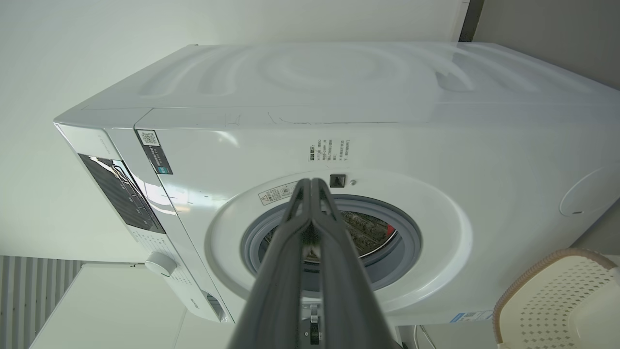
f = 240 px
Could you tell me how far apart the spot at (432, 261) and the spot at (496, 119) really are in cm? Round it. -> 32
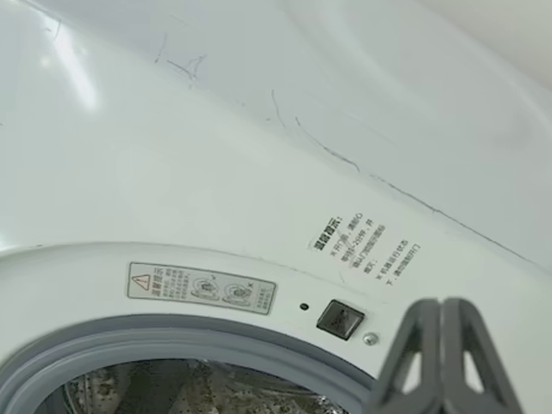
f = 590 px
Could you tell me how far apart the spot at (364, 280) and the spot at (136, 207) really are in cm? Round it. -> 12
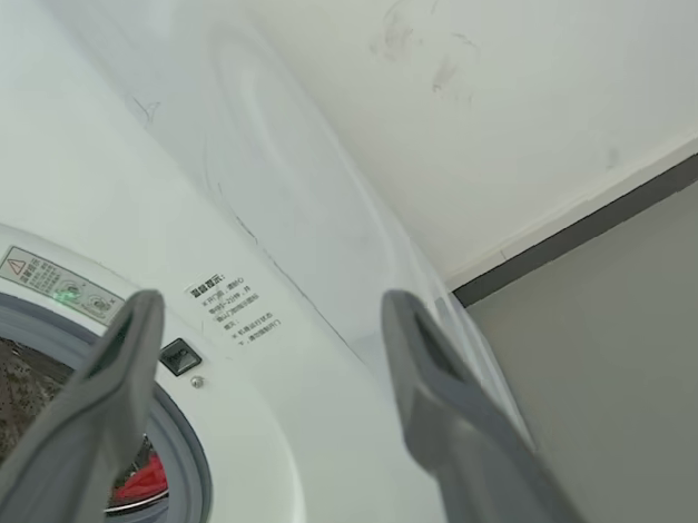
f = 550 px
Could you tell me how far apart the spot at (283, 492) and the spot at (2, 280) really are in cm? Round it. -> 25
